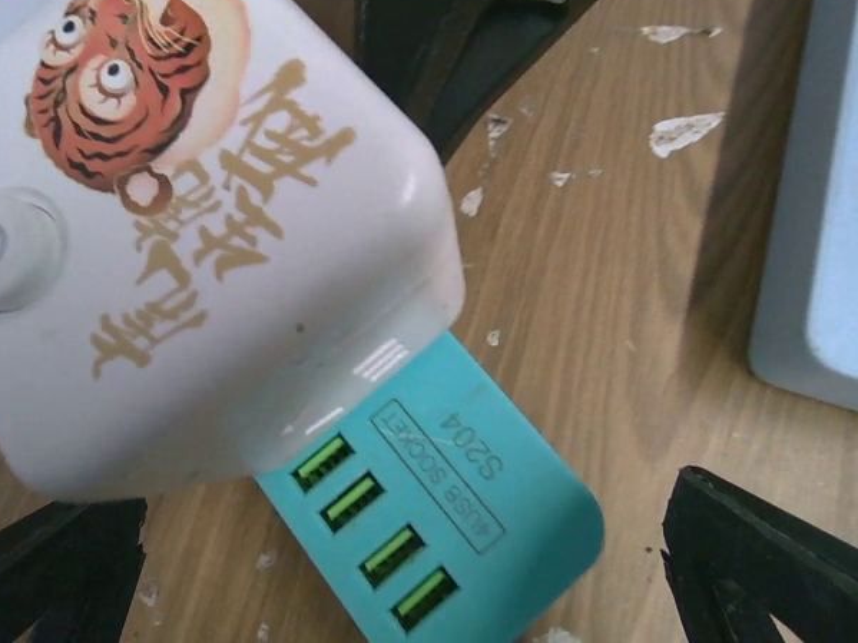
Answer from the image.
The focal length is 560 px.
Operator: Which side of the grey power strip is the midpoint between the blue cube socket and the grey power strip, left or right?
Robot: left
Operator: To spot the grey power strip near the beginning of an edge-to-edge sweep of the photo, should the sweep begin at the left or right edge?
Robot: right
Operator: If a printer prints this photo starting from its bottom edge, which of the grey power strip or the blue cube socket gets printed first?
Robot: the blue cube socket
